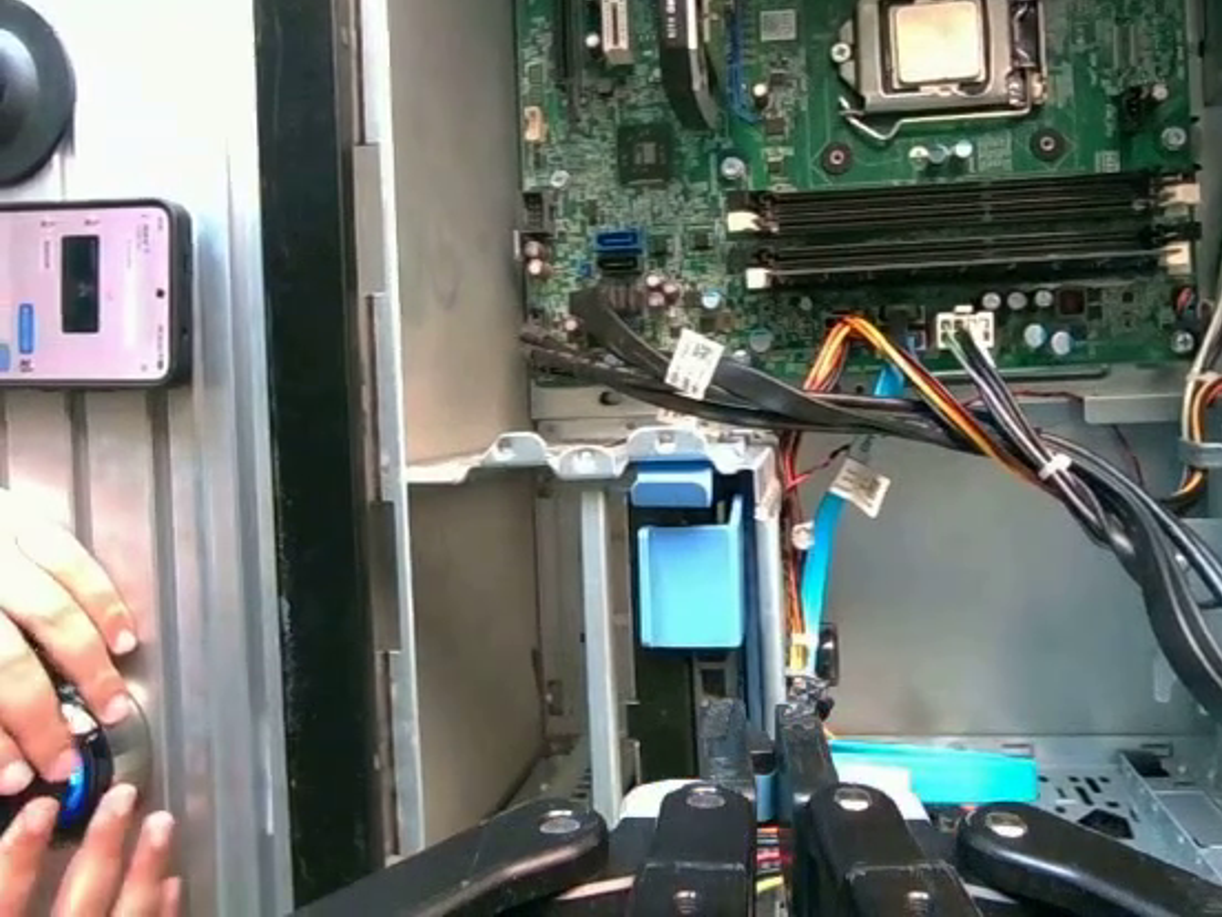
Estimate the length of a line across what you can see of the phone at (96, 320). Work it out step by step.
Actual size ≈ 7.9 cm
Edge pixels: (96, 202), (96, 388)
Size in pixels = 388 - 202 = 186 px
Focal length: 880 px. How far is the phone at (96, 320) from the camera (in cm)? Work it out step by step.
Depth = focal length · actual size / size in pixels = 880 · 7.9 / 186 = 37.4 cm
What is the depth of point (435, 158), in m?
0.267
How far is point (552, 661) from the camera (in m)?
0.351
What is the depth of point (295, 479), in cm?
18.2
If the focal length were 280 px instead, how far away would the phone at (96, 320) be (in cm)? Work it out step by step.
Depth = focal length · actual size / size in pixels = 280 · 7.9 / 186 = 11.9 cm
